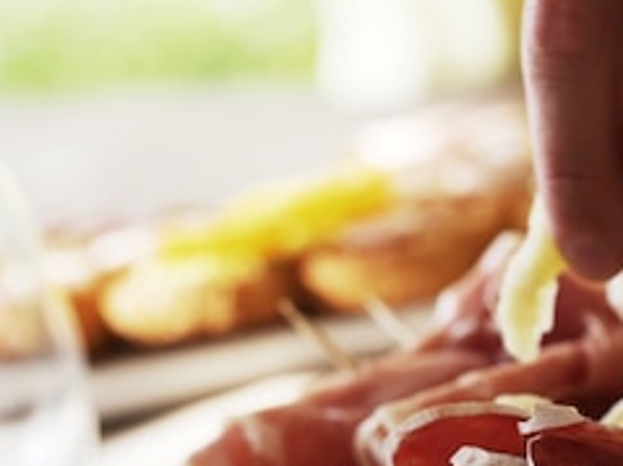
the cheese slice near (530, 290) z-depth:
34.2 in.
